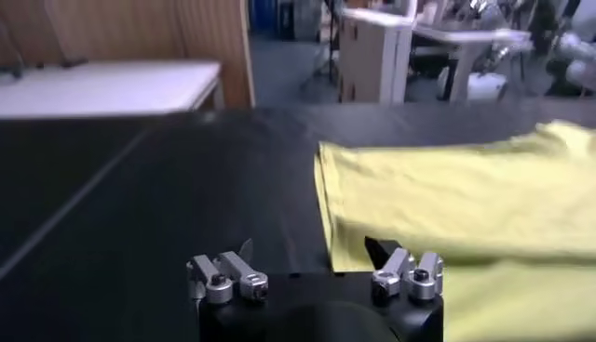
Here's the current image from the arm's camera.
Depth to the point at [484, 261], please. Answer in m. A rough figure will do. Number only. 0.30
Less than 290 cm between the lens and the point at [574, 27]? yes
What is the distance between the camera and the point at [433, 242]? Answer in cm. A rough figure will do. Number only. 31
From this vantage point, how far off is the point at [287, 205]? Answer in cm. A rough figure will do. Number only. 43
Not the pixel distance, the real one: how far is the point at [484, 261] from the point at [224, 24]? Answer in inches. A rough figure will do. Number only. 42
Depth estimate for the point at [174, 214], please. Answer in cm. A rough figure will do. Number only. 44
